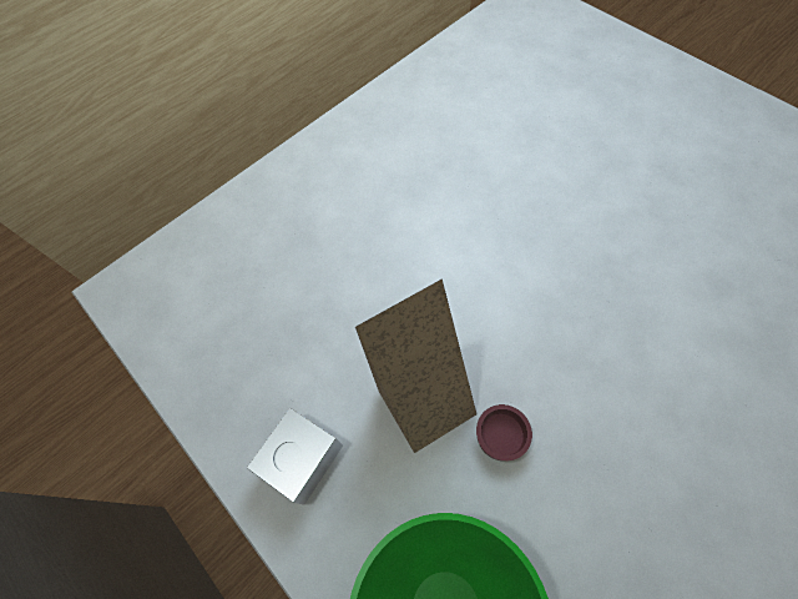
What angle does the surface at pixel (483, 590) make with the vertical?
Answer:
approximately 40°
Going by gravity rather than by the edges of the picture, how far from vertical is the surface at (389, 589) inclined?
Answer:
approximately 33°
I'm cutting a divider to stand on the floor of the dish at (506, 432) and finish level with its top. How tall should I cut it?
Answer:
approximately 1.4cm
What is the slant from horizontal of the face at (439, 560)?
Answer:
approximately 51°
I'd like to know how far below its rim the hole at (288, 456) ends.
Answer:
approximately 0.3cm
